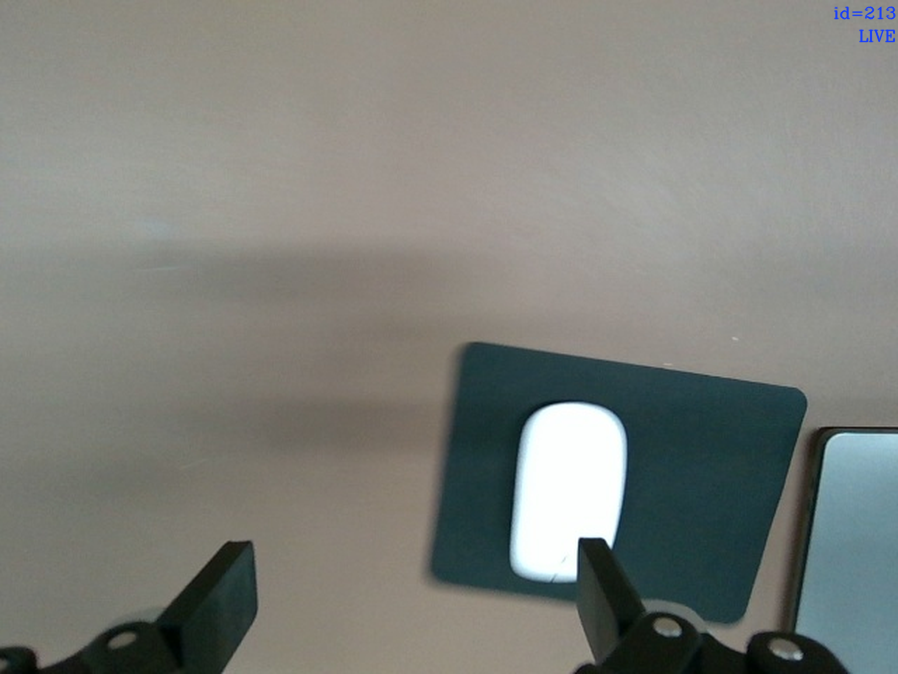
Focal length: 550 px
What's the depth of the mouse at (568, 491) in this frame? 310 mm
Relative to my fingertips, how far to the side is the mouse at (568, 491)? right 76 mm
